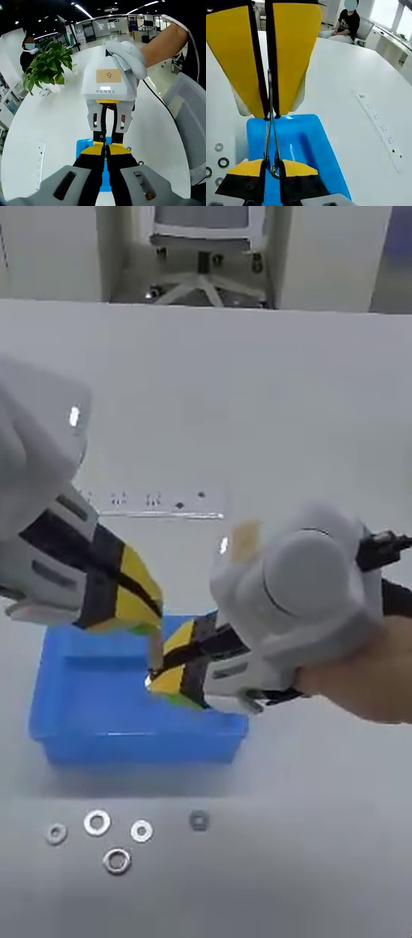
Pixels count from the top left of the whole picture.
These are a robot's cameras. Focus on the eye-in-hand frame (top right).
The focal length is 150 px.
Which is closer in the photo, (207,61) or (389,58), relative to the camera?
(207,61)

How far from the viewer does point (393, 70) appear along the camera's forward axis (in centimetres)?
80.5

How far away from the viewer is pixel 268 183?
0.627 feet

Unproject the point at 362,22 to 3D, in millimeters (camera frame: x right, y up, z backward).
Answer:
(913, 1220, -1924)

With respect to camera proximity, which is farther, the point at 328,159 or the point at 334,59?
the point at 334,59

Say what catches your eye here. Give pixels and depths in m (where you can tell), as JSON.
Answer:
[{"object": "blue container", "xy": [300, 146], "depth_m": 0.257}, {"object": "thin metal tweezers", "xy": [276, 135]}]

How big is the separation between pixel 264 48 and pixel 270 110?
19.46 inches

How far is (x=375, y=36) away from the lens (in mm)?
2563

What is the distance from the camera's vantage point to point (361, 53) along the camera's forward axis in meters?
0.81

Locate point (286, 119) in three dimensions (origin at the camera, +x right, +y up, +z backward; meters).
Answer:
(-0.036, -0.026, -0.230)

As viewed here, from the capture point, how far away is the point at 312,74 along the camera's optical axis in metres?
0.45

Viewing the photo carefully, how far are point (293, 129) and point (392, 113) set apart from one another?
37.3 cm

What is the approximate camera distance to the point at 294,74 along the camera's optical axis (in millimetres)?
55

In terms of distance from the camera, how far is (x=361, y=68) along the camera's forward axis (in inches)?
24.35

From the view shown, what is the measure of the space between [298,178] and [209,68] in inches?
15.64

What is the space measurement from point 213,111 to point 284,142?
0.16 meters

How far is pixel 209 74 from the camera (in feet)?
1.02

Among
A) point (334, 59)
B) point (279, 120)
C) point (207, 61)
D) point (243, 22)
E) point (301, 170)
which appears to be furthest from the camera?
point (334, 59)
